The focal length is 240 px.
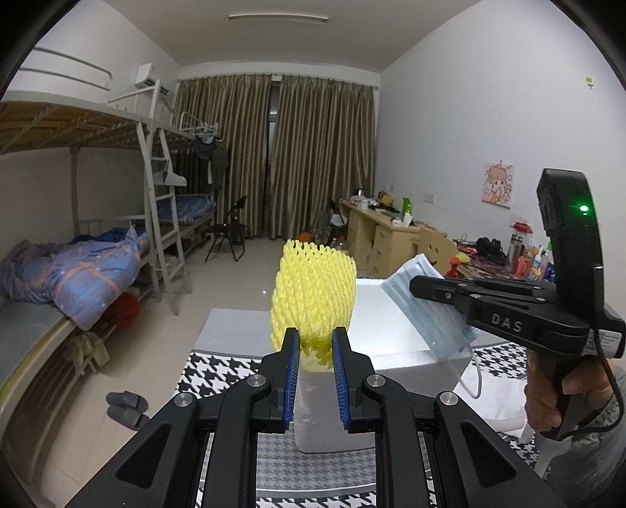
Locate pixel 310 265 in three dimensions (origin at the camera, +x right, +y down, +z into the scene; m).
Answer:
(-0.004, -0.005, 0.173)

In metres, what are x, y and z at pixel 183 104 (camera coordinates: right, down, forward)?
(-2.151, -2.729, 2.784)

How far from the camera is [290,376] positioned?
8.5cm

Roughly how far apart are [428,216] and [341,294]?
2.43 m

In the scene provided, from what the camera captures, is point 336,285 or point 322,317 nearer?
point 322,317

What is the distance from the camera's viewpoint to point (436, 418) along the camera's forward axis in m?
0.06

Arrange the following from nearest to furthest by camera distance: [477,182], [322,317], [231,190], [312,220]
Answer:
1. [322,317]
2. [477,182]
3. [231,190]
4. [312,220]

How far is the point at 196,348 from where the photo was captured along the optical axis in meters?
0.39

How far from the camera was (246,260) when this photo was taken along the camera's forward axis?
2889 mm

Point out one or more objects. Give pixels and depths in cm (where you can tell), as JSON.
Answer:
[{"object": "houndstooth cloth", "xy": [219, 371], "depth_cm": 34.7}, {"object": "bunk bed", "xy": [33, 334]}, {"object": "yellow foam net", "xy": [313, 297]}, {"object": "pale blue face mask", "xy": [430, 309], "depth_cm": 18.4}, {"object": "white foam box", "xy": [391, 332]}]

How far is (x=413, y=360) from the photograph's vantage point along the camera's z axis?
0.19 meters

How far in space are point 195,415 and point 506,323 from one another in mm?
145

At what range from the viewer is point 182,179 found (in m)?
1.57

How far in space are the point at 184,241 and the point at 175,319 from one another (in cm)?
155.7

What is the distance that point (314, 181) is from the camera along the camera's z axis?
11.869 feet

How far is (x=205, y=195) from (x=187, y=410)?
12.583 feet

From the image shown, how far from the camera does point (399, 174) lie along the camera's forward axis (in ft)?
9.20

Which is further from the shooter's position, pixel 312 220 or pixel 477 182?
pixel 312 220
